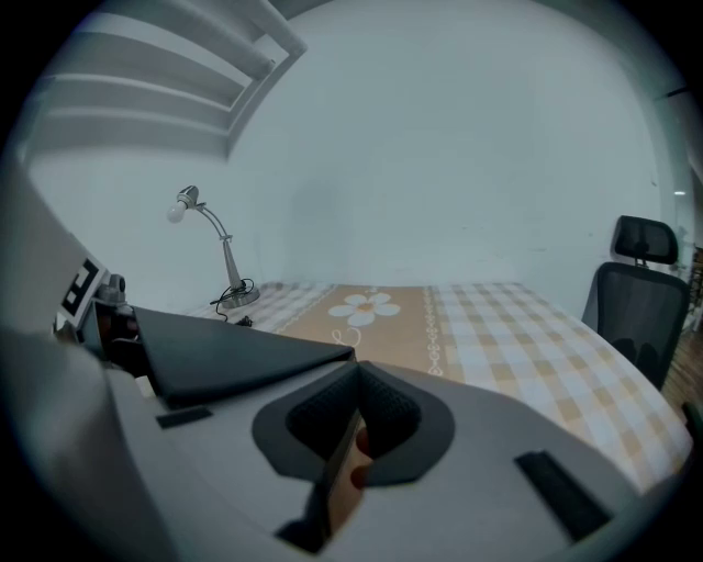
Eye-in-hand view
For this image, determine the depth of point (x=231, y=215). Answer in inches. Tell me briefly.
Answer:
The camera is separated from point (x=231, y=215) by 28.1 in.
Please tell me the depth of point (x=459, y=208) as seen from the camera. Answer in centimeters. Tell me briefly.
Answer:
The distance from the camera to point (x=459, y=208) is 42.8 cm.
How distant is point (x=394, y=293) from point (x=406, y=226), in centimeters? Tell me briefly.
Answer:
Straight-line distance, point (x=406, y=226) to point (x=394, y=293): 21.3 cm.
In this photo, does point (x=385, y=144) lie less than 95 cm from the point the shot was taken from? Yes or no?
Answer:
yes
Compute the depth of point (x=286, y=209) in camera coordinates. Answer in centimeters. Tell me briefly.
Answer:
The camera is separated from point (x=286, y=209) by 60.5 cm.
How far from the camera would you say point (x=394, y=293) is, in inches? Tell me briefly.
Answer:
Point (x=394, y=293) appears at a camera distance of 19.0 in.
